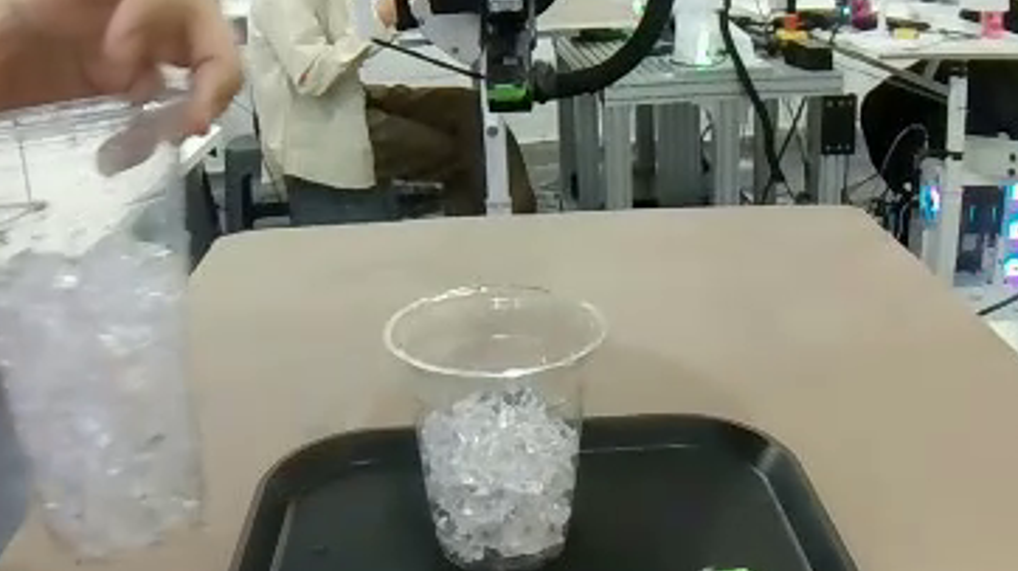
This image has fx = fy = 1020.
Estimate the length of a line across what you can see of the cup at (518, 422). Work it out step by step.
True size ≈ 12.3 cm
Edges: (484, 288), (553, 555)
Size in the image = √((553 − 484)² + (555 − 288)²) = 276 px
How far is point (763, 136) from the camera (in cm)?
229.5
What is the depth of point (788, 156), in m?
2.402
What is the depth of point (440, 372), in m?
0.388
